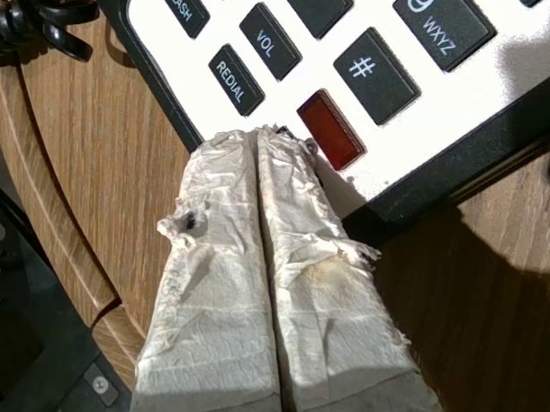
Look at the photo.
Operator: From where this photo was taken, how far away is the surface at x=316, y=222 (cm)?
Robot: 9.7 cm
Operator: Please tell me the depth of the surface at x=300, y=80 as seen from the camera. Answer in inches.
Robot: 4.8 in
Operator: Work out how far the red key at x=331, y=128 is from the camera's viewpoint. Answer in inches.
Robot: 4.6 in
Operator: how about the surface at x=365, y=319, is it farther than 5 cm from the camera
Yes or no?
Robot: yes
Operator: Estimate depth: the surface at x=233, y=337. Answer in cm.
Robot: 7.6 cm
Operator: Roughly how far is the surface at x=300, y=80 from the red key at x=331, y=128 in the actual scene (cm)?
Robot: 1.2 cm
